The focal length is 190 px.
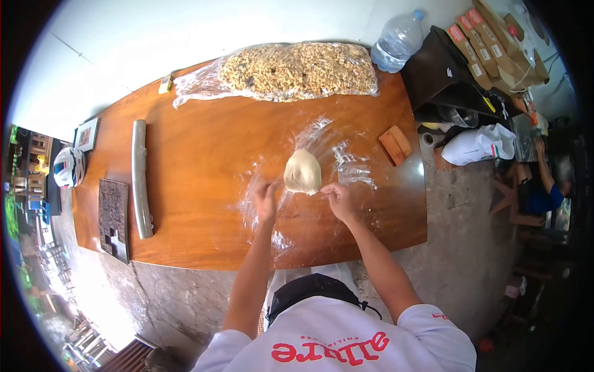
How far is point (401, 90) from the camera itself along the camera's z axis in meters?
0.685

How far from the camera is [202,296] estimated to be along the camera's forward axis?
1.393 metres

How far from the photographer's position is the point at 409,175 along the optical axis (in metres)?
0.670

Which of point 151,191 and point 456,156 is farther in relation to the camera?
point 456,156

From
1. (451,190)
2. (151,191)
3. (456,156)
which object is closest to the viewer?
(151,191)

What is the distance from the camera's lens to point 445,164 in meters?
1.390

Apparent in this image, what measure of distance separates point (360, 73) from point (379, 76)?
0.107m

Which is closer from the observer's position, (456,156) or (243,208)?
(243,208)

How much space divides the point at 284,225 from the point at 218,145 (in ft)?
1.260

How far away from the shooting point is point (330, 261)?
65.8cm

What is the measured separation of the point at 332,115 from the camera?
0.671 m

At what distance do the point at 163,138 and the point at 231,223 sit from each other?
0.474 meters

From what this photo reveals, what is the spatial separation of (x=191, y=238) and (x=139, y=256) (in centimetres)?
34.9

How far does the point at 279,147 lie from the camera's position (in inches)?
26.28

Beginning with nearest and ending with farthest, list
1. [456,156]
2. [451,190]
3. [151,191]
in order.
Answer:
[151,191], [456,156], [451,190]

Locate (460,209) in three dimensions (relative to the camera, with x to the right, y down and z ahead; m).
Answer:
(1.717, 0.258, 1.426)

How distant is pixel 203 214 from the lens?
0.651 m

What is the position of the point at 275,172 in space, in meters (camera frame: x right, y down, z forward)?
(-0.072, -0.041, 0.662)

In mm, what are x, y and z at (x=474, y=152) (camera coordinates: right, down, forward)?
(1377, -252, 975)

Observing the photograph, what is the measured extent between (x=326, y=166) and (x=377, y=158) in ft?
0.661

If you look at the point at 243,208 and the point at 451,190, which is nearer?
the point at 243,208

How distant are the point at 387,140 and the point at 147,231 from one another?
103.8cm

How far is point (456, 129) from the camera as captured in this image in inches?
47.49
